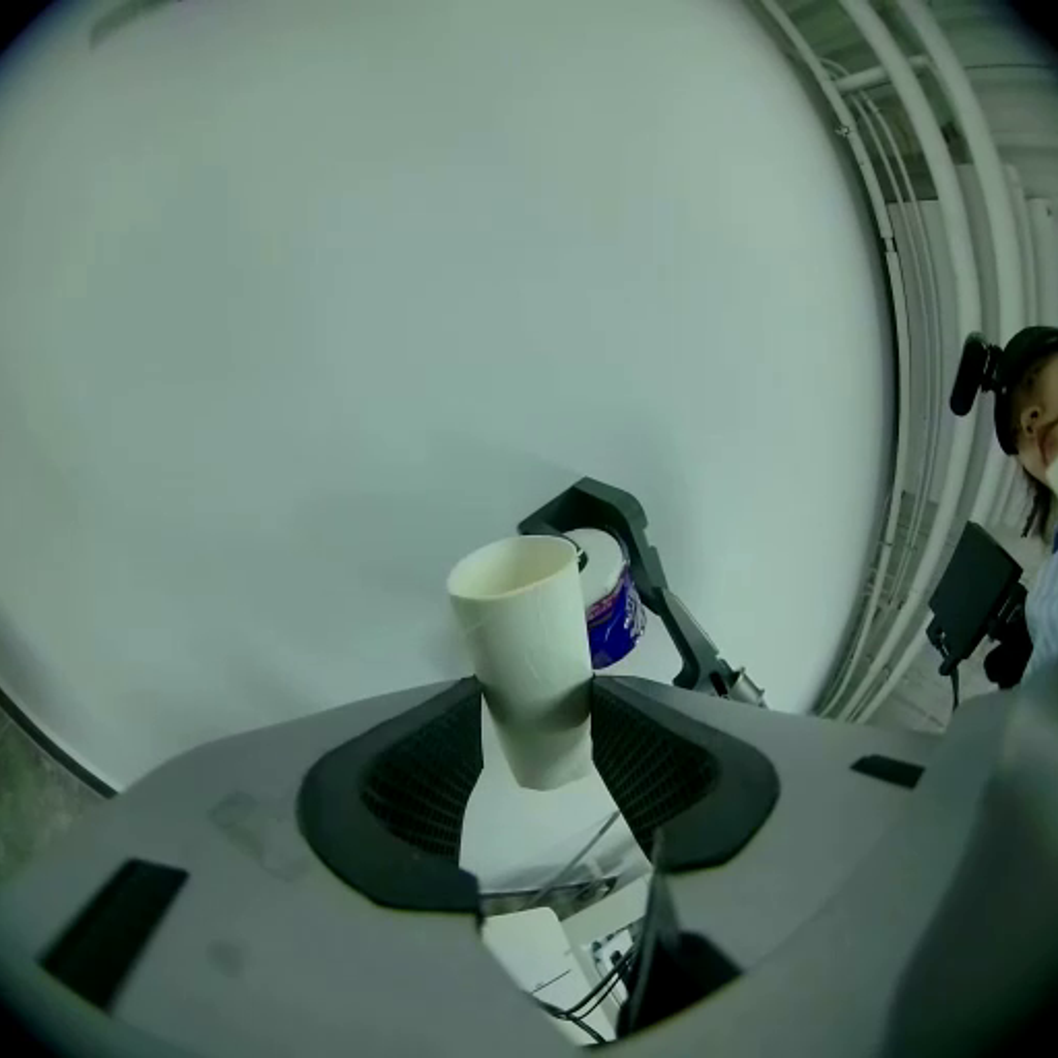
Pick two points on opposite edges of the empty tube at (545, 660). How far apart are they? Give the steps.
Actual size ≈ 4.1 cm
Edge pixels: (474, 670), (589, 655)
Size in pixels = sqrt((589 - 474)^2 + (670 - 655)^2) = 116 px
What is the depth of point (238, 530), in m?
0.228
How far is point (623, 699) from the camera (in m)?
0.090
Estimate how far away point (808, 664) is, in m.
1.163
